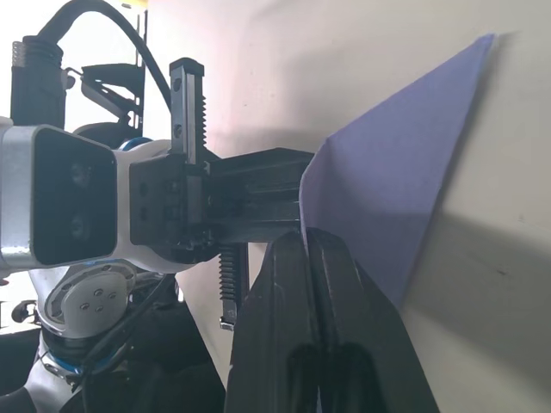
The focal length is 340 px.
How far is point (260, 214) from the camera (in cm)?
12.8
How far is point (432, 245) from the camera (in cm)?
9.5
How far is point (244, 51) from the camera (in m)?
0.220
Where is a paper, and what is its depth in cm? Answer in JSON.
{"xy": [372, 184], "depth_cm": 10.3}
